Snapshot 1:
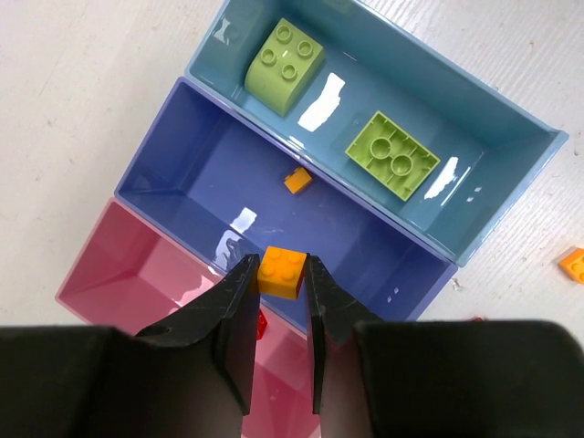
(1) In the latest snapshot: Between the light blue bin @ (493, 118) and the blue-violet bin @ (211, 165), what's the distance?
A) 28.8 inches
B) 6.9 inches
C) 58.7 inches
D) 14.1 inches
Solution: B) 6.9 inches
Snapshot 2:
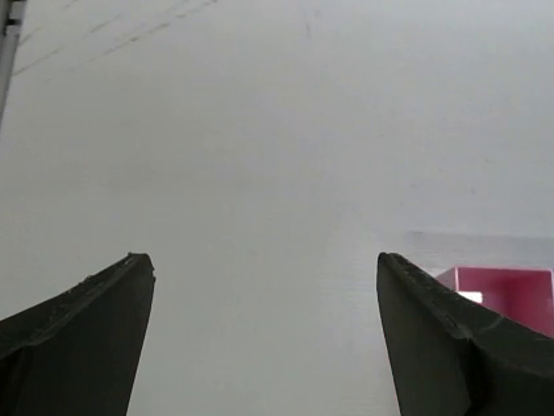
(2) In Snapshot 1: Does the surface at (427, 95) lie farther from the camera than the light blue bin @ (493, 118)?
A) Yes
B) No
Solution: A) Yes
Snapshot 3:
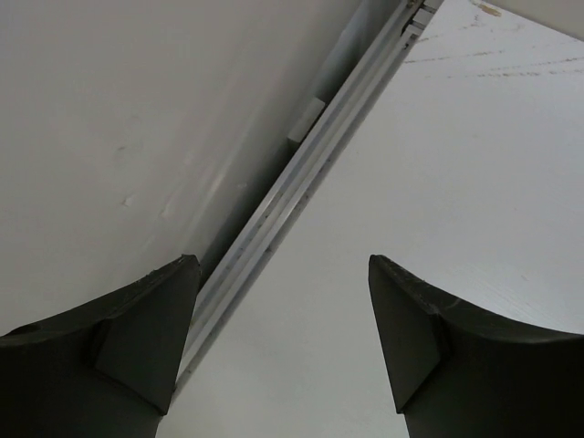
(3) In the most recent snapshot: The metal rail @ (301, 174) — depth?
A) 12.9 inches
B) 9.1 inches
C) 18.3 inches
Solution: C) 18.3 inches
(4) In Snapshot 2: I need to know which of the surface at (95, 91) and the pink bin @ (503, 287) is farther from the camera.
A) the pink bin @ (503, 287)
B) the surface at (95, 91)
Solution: B) the surface at (95, 91)
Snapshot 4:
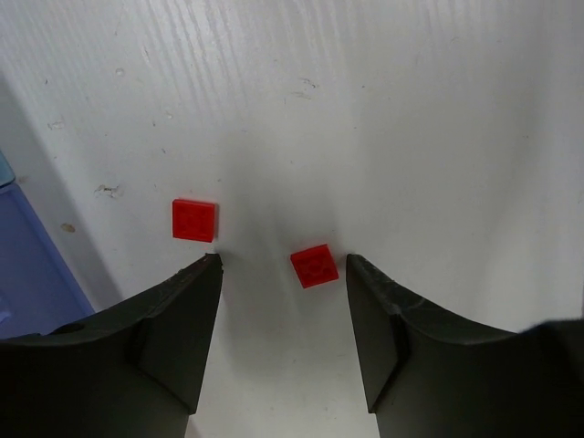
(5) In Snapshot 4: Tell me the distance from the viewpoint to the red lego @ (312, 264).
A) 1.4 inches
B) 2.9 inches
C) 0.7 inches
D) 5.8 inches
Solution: D) 5.8 inches
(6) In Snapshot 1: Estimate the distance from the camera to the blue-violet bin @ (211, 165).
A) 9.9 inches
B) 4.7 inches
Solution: A) 9.9 inches
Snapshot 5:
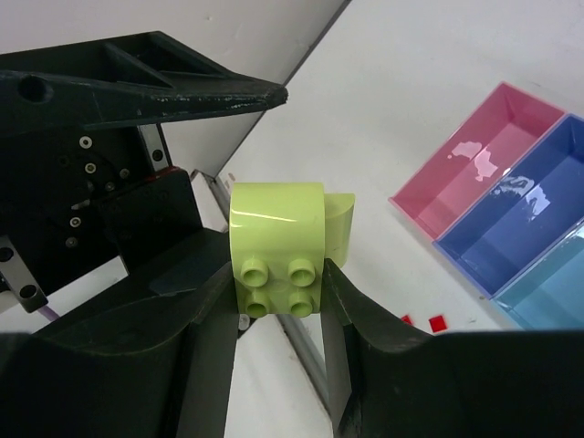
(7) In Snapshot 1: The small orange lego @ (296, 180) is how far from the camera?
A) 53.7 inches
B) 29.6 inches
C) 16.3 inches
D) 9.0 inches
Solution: D) 9.0 inches
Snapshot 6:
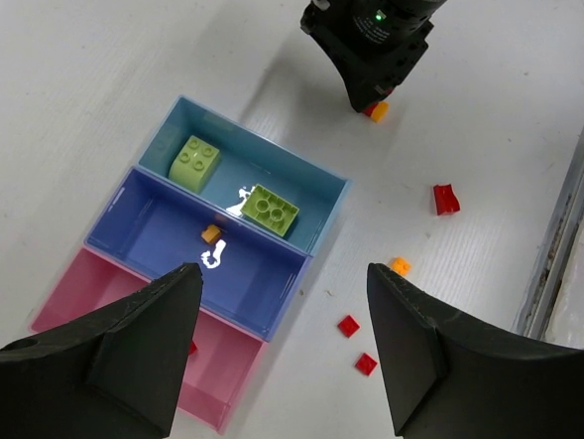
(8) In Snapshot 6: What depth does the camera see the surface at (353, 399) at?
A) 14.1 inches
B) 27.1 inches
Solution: A) 14.1 inches
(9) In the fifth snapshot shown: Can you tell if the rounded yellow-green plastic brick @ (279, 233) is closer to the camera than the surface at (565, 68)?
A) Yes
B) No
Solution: A) Yes
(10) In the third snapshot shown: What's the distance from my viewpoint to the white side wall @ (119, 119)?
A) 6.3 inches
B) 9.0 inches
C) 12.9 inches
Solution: B) 9.0 inches
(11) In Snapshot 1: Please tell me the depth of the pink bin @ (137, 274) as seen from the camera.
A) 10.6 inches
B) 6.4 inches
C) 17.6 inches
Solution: A) 10.6 inches
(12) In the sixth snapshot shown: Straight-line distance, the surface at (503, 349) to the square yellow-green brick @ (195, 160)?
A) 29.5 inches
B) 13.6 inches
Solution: B) 13.6 inches
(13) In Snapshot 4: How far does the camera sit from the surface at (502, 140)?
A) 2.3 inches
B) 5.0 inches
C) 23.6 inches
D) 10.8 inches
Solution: B) 5.0 inches
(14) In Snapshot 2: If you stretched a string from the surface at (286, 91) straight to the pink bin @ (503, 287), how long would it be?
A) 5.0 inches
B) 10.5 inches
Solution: B) 10.5 inches
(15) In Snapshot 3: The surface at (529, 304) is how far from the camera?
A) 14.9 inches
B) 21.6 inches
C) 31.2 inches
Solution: A) 14.9 inches
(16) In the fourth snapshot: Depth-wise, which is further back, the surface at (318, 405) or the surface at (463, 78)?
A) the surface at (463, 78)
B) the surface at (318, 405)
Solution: B) the surface at (318, 405)
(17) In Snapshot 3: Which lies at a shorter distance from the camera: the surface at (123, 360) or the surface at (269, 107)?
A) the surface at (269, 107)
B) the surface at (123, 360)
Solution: B) the surface at (123, 360)
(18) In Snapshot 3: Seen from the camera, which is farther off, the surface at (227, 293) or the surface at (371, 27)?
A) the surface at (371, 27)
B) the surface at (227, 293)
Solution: A) the surface at (371, 27)
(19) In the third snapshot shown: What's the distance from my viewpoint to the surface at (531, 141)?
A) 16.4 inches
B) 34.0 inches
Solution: A) 16.4 inches
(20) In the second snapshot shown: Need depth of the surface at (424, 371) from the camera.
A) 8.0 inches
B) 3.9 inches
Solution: B) 3.9 inches
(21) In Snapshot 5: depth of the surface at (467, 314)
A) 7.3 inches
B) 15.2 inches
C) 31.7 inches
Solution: B) 15.2 inches
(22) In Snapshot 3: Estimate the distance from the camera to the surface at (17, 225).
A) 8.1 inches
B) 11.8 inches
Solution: A) 8.1 inches
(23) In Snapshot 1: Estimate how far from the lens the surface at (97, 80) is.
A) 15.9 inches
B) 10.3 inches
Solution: B) 10.3 inches
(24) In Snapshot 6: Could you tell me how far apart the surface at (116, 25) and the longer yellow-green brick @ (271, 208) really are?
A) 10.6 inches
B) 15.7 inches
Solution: A) 10.6 inches
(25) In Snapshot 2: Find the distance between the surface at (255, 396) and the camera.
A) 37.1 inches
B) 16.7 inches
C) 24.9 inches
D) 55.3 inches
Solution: B) 16.7 inches
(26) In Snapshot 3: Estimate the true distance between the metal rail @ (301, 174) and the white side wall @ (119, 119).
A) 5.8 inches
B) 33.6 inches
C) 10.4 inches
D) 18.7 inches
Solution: C) 10.4 inches
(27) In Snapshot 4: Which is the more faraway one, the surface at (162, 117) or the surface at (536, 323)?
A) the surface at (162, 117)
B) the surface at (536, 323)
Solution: B) the surface at (536, 323)
